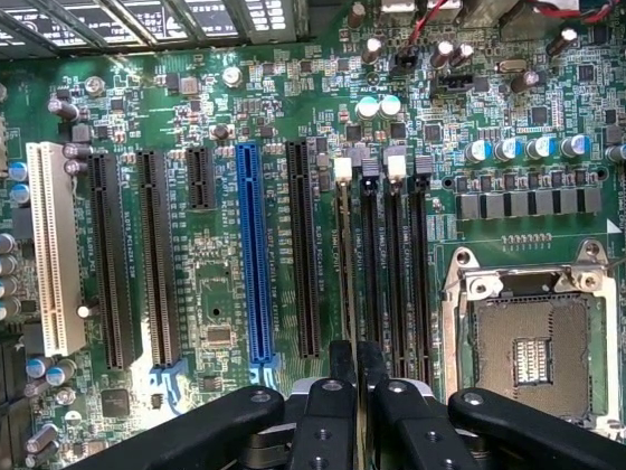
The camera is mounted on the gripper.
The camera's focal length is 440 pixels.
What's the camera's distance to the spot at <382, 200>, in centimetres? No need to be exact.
The spot at <382, 200> sits about 19 cm away.

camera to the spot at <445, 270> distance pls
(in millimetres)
Roughly 190 mm from the viewpoint.

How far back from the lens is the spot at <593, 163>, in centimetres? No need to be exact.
That's 19 cm.

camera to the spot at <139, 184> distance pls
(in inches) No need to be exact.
Roughly 7 in from the viewpoint.

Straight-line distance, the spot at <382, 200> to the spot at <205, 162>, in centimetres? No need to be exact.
It comes to 8 cm.

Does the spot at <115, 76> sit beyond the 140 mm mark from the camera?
yes

